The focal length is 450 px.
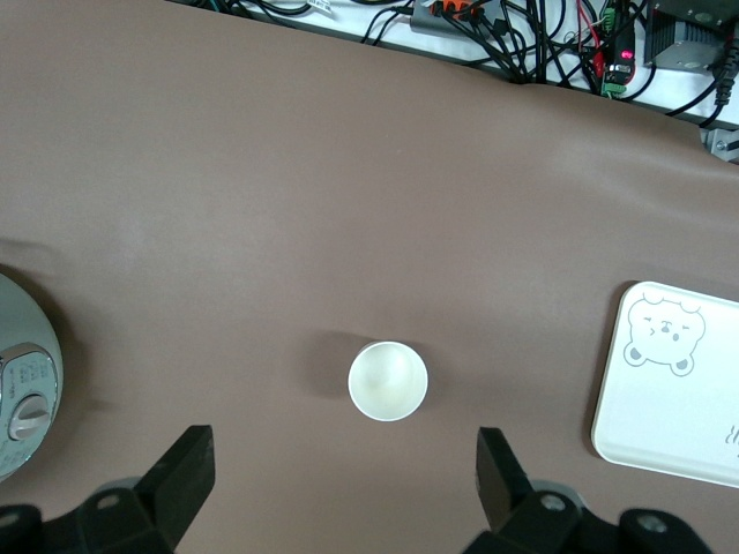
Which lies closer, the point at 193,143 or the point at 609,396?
the point at 193,143

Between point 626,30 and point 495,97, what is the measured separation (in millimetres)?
184

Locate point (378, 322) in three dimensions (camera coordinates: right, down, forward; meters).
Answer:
(0.006, 0.047, 0.515)

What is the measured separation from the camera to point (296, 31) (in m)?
0.51

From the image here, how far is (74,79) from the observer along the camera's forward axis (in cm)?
48.6

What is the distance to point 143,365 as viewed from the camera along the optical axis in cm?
49.3

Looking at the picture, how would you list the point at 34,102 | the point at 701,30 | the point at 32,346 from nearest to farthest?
the point at 32,346
the point at 34,102
the point at 701,30

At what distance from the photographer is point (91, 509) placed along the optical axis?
101mm

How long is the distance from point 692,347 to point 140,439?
660mm

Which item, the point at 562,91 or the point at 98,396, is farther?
the point at 562,91

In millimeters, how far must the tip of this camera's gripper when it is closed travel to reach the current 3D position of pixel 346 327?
348

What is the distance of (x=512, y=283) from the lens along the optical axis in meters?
0.53

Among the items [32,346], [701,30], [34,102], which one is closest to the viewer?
[32,346]

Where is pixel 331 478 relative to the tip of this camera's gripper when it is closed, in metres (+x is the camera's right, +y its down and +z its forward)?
(-0.037, 0.163, 0.346)

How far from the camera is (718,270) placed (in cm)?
55.2

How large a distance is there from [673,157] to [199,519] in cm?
70.6

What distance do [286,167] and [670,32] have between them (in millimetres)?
473

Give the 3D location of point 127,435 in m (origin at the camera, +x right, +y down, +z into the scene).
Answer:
(-0.272, 0.170, 0.491)

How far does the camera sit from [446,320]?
522mm

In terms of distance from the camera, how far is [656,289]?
539mm

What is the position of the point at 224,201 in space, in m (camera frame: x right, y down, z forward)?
(-0.166, -0.090, 0.500)

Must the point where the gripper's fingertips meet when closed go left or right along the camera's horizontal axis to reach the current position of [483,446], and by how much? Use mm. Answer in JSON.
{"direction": "right", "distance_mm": 45}

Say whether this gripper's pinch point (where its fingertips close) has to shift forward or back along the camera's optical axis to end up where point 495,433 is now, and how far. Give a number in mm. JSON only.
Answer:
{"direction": "back", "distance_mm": 21}

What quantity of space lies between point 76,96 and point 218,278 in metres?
0.25

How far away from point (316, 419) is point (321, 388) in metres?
0.04

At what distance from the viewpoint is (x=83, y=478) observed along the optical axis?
0.49 metres
